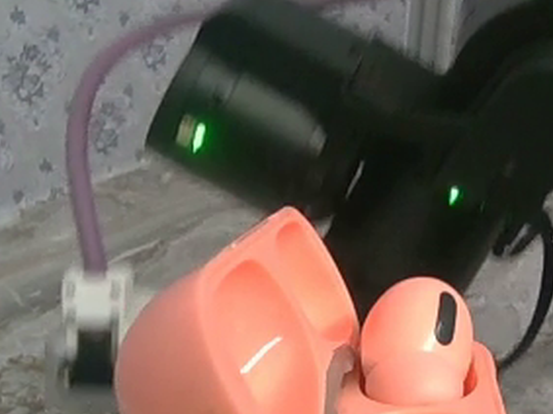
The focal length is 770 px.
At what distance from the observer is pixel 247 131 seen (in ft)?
0.822

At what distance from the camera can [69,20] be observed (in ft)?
2.143

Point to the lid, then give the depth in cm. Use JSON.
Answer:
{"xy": [227, 362], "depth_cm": 6.2}

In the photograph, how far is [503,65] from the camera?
0.212m

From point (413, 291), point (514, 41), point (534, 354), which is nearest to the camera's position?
point (413, 291)

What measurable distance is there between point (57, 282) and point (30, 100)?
0.167 m

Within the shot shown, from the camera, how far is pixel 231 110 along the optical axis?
250 millimetres

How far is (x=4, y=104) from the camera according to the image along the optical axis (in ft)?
2.121

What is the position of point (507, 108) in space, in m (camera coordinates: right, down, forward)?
(0.064, -0.027, 0.206)

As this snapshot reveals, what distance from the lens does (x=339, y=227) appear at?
0.271m

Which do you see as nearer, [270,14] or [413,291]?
[413,291]

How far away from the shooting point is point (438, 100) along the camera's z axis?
0.230 metres

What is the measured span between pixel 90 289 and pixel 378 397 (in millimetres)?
190

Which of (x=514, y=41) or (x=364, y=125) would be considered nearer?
(x=514, y=41)

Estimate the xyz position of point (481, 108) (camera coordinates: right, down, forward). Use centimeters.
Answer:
(5.7, -2.8, 21.0)

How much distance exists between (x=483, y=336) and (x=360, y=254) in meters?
0.289

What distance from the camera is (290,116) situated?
24.9cm

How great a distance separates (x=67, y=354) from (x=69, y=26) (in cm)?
44.4
